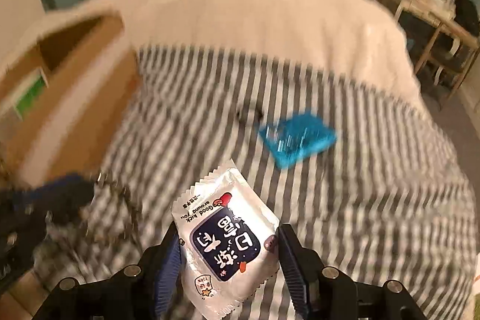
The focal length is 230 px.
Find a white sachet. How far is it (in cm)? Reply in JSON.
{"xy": [228, 242], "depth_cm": 9.7}
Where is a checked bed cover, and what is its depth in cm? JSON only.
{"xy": [361, 180], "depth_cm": 23.8}
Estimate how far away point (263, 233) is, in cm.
10.0
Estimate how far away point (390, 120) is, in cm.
27.5
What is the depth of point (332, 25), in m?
0.376
